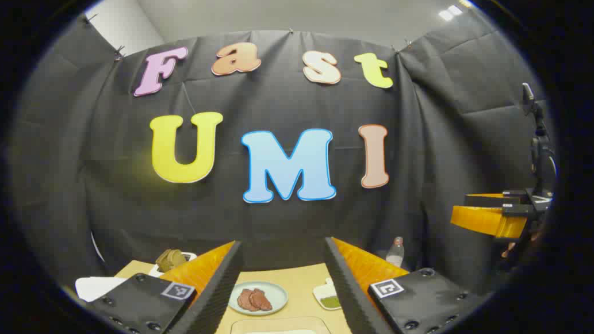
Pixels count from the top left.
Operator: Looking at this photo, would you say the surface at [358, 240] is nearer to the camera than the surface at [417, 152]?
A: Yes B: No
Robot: B
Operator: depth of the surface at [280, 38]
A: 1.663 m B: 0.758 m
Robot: B
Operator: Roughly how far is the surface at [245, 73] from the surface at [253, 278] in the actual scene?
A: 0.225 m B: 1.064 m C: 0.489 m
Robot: B
